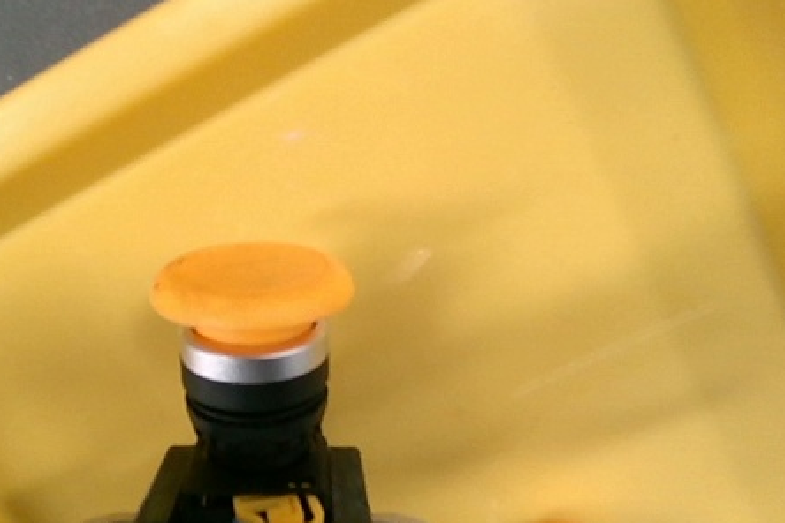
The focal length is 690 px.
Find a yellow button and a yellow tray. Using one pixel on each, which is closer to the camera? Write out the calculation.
Yellow button: pixel (243, 295), depth ≈ 12.6 cm
Yellow tray: pixel (538, 80), depth ≈ 16.8 cm
Depths: 12.6 < 16.8
Answer: yellow button
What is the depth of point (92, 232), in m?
0.176
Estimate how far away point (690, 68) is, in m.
0.168
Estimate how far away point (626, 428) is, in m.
0.189
